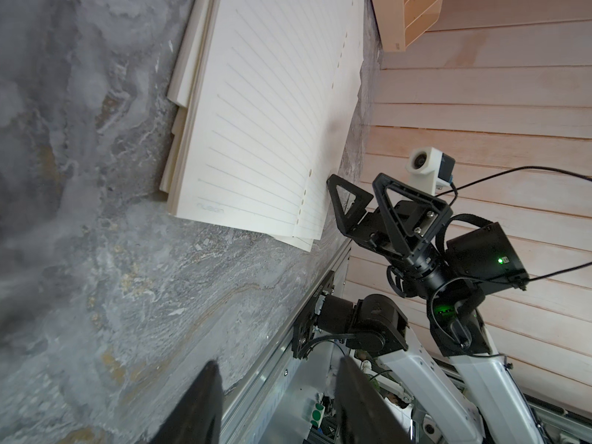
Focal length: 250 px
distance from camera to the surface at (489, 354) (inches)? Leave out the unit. 14.1
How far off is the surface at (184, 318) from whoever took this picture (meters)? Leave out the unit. 0.150
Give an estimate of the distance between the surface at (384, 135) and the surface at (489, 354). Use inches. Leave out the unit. 18.9
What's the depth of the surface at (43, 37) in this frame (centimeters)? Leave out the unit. 7.0
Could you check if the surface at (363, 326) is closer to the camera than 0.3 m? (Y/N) N
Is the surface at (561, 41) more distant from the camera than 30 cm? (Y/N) Y
